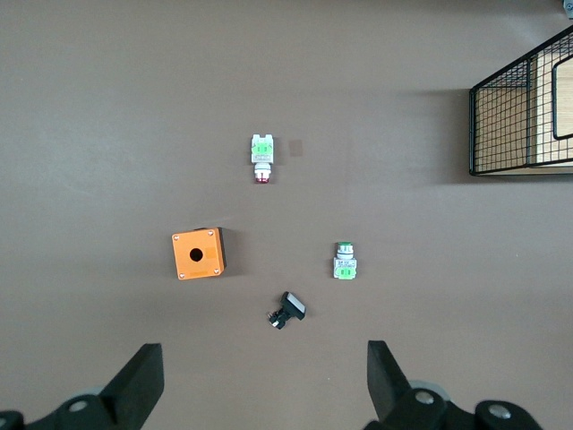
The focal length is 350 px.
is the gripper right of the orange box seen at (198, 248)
yes

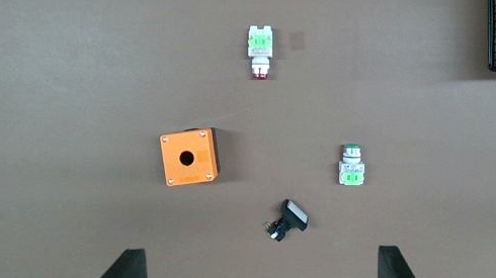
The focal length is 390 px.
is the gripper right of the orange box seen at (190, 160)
yes

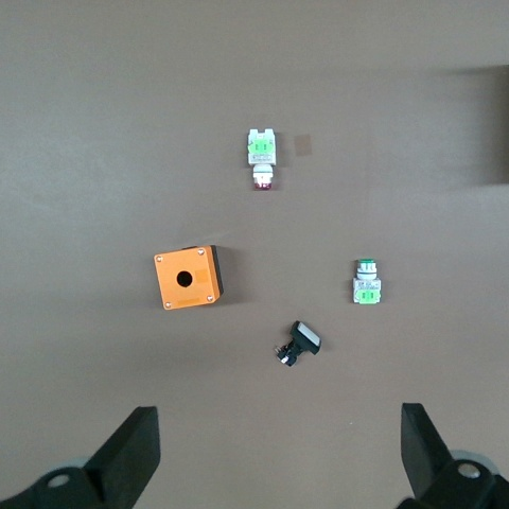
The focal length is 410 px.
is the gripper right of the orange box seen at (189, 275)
yes

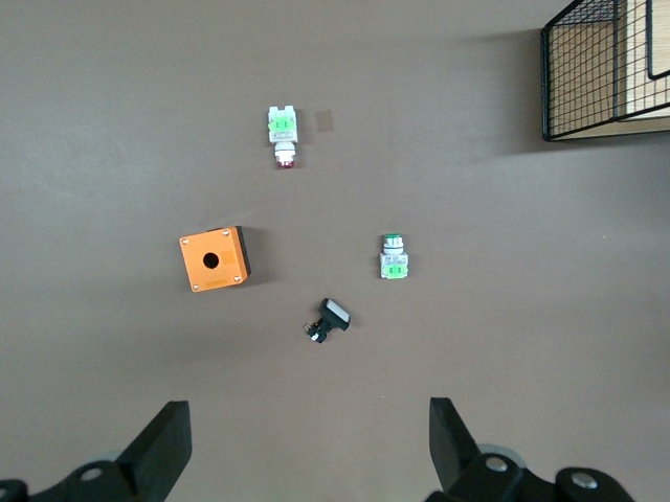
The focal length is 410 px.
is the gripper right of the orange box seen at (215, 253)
yes

